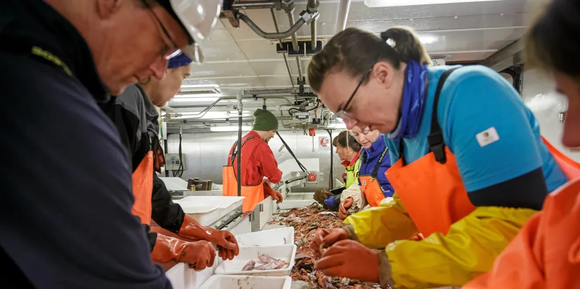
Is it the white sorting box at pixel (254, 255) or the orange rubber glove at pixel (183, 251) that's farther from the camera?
white sorting box
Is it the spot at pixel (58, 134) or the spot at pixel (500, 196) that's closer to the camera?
spot at pixel (58, 134)
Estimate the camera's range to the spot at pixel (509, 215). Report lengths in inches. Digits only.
35.3
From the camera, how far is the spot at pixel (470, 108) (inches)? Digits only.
36.9
